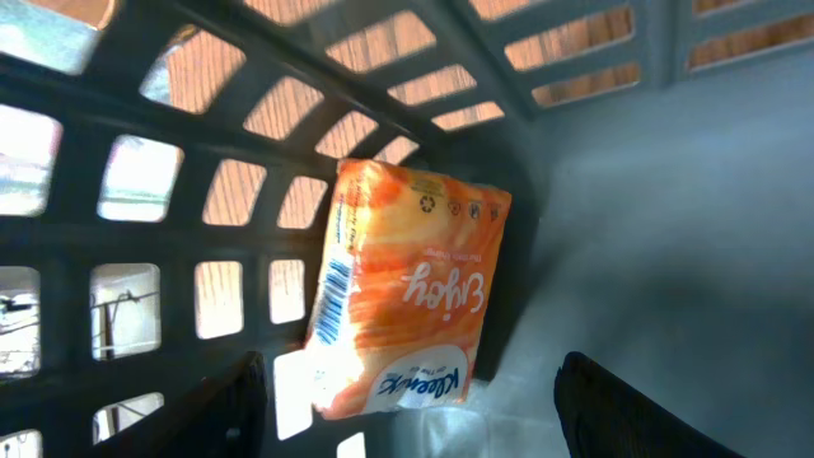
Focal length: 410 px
Report the 3D vector pointing from the gripper's fingertips to the barcode. Axes: x right, y forward, z up. Units: cm.
Answer:
-2.2, 2.5, 1.2
